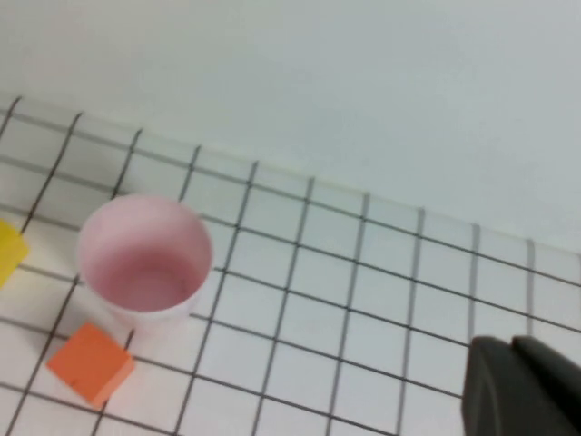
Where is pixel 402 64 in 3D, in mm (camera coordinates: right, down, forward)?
(88, -118, 405)

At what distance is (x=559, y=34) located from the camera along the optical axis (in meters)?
0.364

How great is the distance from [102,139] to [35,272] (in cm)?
13.8

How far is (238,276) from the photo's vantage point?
0.452 metres

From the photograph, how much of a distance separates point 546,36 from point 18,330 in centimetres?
42.2

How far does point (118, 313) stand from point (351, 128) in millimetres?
242

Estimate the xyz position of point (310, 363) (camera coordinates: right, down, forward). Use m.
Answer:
(0.022, 0.110, 0.431)

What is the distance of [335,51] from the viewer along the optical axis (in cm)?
40.7

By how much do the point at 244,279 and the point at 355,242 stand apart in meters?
0.108

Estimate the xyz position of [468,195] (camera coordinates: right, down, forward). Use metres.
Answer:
(0.172, -0.026, 0.512)

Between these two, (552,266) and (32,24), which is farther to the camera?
(552,266)

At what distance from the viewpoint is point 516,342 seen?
109 mm

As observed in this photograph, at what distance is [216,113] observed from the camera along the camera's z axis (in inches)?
19.07

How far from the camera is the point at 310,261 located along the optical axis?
473 millimetres

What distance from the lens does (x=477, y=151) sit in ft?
1.519

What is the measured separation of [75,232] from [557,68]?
0.383m

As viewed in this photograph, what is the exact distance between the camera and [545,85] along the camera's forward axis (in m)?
0.399

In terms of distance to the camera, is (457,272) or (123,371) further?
(457,272)

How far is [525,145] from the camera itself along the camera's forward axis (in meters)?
0.449

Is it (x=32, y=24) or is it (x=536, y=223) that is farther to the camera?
(x=536, y=223)

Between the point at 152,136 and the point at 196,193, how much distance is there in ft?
0.248
